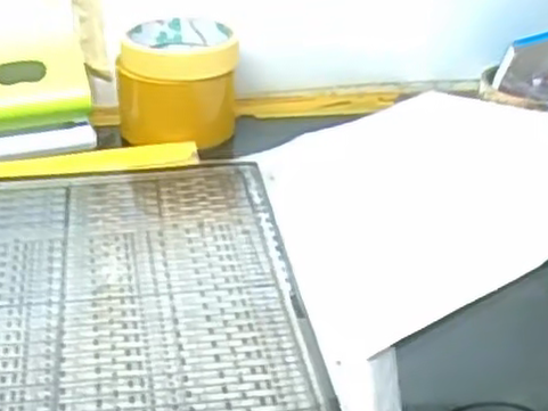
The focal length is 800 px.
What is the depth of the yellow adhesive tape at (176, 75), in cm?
62.2
